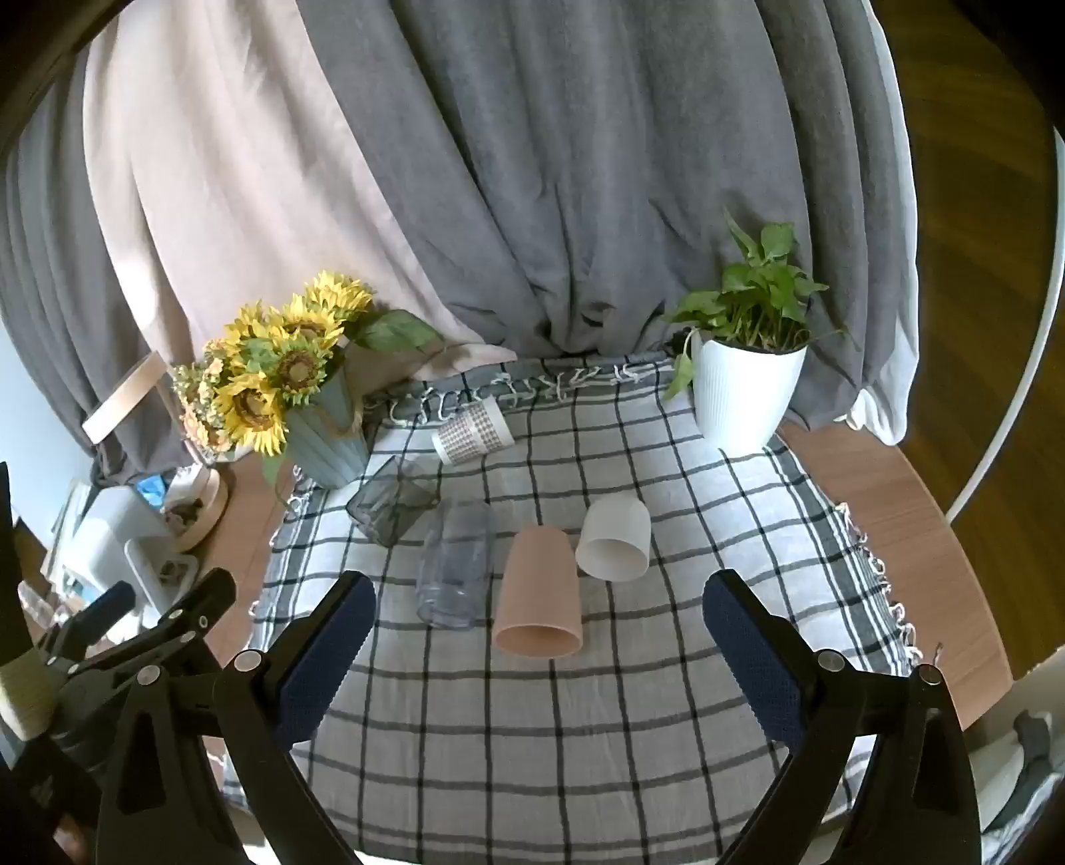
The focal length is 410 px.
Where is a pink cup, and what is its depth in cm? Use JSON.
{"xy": [539, 591], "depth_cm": 31.3}
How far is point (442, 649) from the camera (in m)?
0.351
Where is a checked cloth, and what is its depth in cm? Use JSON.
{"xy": [532, 732], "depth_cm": 28.4}
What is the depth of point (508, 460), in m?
0.523
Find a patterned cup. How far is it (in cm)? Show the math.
Pixel: (474, 431)
Edges: (434, 446), (504, 419)
Size in pixels = √((504 - 434)² + (446 - 419)²) = 75 px
Physical size ≈ 9.4 cm
Depth = focal length × physical size / size in pixels = 410 × 9.4 / 75 = 51.4 cm
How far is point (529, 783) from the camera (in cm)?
25.0
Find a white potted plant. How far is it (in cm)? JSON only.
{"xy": [745, 379], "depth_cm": 38.5}
